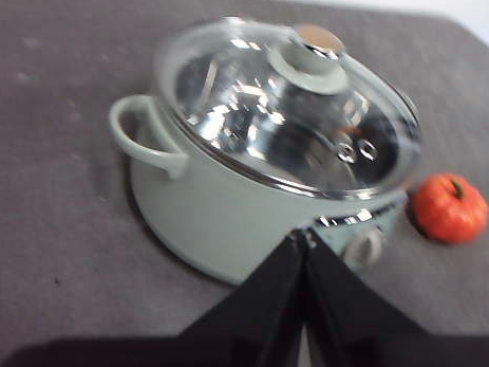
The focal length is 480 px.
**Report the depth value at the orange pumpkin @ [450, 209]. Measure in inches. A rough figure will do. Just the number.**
20

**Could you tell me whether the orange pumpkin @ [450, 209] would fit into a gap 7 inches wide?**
yes

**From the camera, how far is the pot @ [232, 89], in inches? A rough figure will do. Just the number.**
19

